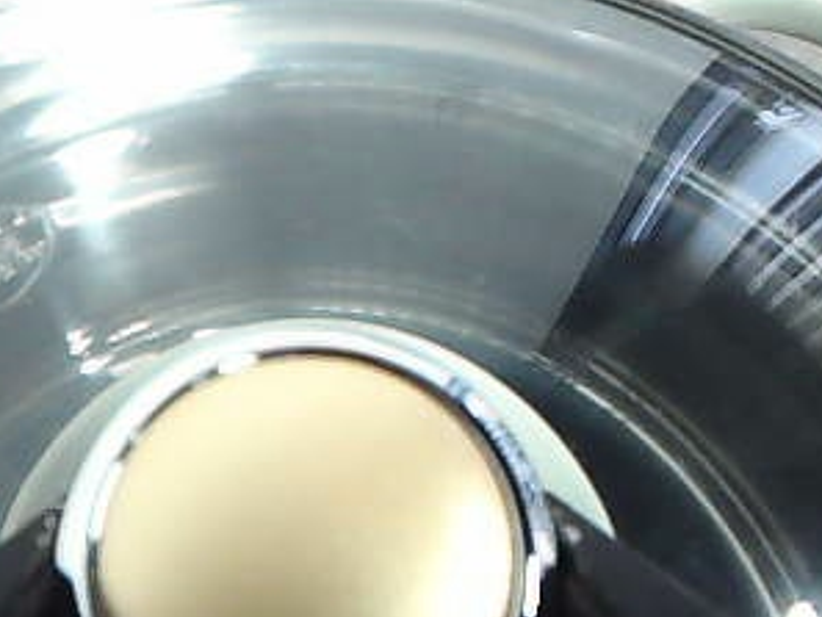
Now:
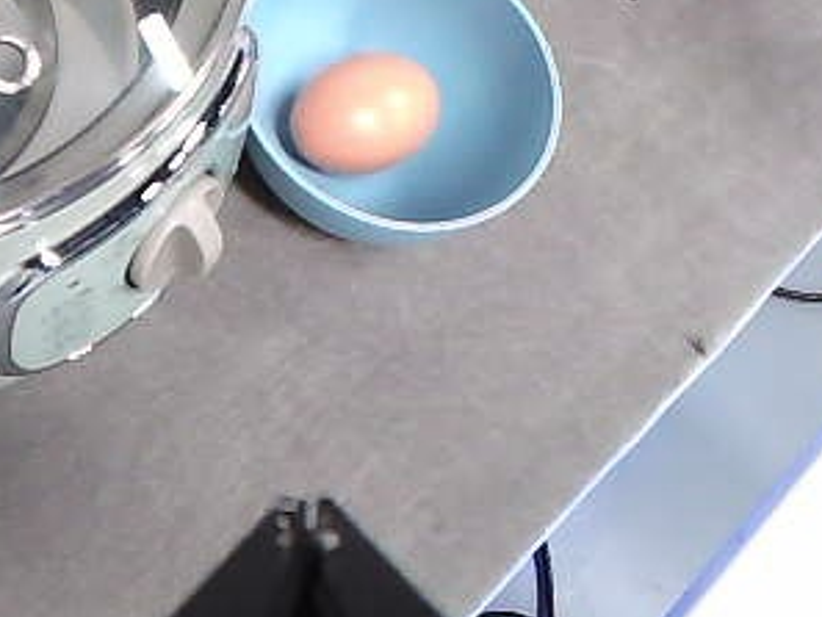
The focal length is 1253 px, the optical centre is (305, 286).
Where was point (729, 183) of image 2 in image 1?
out of view
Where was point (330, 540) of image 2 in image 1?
on the gripper
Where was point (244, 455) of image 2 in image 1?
out of view
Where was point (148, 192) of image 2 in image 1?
out of view
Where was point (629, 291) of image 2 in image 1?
out of view
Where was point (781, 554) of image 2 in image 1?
out of view
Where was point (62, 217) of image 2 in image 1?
out of view
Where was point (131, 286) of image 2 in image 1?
out of view
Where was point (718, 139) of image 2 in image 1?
out of view
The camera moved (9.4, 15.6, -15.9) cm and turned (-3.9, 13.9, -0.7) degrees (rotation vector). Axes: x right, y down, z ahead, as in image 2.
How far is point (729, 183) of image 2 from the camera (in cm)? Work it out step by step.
Match in image 1: out of view, so can't triangulate
Depth ≈ 52.0 cm
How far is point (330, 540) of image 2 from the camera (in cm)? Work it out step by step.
Match in image 1: it moves with the camera, so can't triangulate
Depth ≈ 11.7 cm
